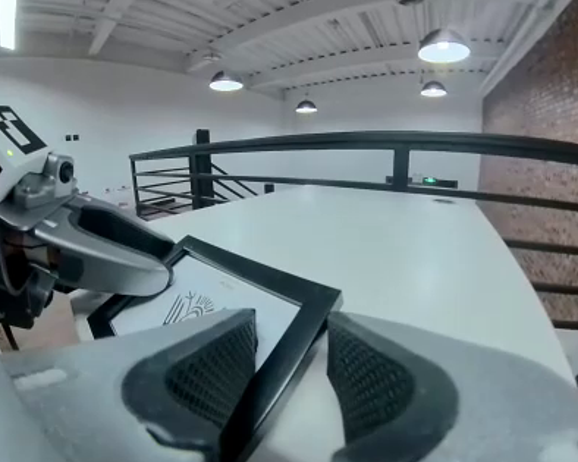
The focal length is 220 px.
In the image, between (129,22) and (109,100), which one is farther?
(109,100)

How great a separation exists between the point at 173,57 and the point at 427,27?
14.650ft

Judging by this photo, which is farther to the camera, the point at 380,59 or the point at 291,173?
the point at 291,173

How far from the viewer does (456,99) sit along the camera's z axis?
3.968 meters

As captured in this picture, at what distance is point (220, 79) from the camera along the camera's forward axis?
8.732 ft

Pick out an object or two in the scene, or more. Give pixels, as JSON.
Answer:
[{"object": "strip light", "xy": [6, 15]}]

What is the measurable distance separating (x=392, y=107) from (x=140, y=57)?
18.326 feet

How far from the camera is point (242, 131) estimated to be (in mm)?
4779

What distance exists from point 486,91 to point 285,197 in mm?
5990

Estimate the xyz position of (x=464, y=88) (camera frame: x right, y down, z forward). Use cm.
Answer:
(424.9, -327.4, 378.8)

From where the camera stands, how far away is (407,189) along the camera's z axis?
0.803 m

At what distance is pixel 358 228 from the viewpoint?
0.398 meters

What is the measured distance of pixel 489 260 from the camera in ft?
0.781

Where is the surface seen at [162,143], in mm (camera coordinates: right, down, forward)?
(-2281, -1513, 3437)

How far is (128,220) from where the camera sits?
0.190 meters

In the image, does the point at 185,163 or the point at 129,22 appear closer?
the point at 129,22

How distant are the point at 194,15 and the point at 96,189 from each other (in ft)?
9.790

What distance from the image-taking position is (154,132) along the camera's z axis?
3.279 m
